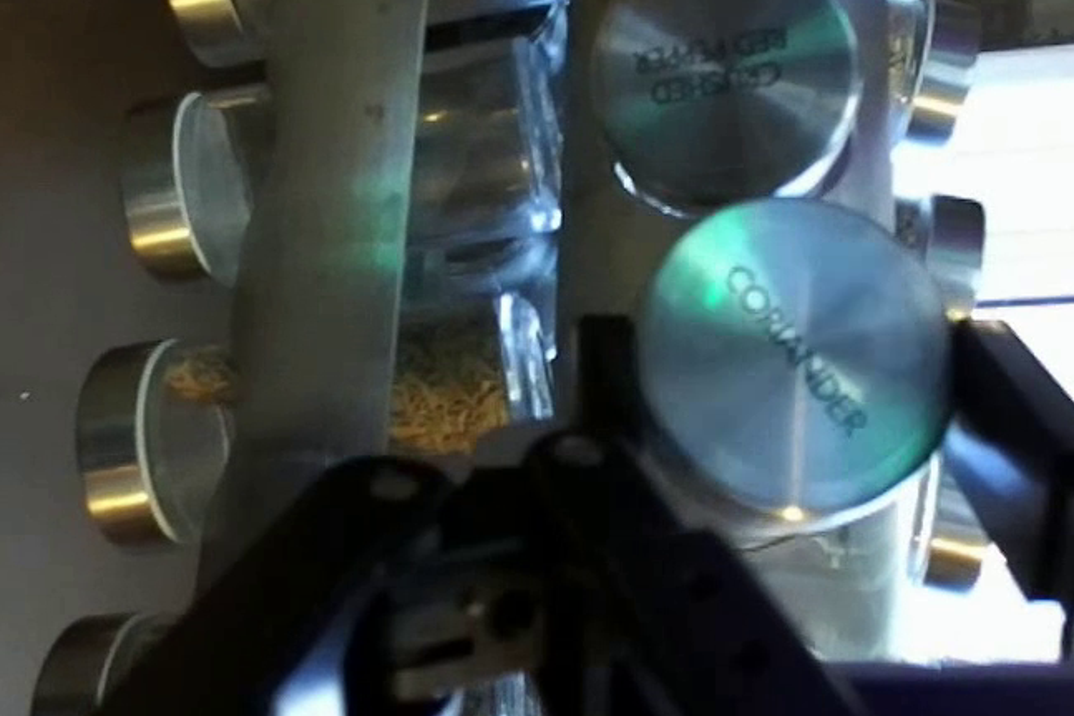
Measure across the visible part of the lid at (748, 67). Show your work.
True span ≈ 3.7 cm
Edge pixels: (597, 101), (853, 45)
Span in the image = √((853 − 597)² + (101 − 45)²) = 262 px
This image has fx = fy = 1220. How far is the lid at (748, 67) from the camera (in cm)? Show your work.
Depth = focal length × true span / span in the image = 1220 × 3.7 / 262 = 17.2 cm
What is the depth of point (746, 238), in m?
0.156
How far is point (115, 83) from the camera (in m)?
0.406
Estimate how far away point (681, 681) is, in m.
0.086
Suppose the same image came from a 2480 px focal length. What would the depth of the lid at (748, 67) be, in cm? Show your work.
Depth = focal length × true span / span in the image = 2480 × 3.7 / 262 = 35.0 cm
